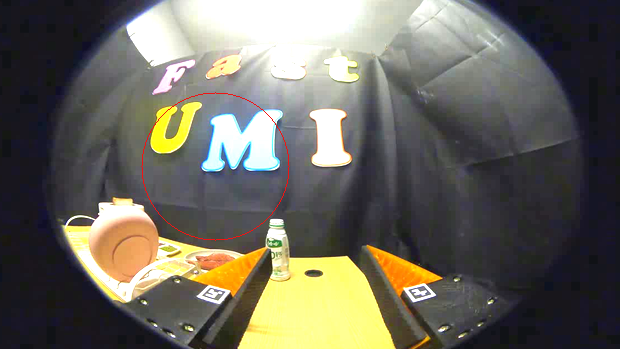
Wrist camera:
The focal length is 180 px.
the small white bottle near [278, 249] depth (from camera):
15.8 inches
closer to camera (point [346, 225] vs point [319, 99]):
point [346, 225]
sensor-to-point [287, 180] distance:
27.5 inches
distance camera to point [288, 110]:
30.6 inches
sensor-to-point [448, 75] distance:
15.9 inches
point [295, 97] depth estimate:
31.5 inches
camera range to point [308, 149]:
29.0 inches
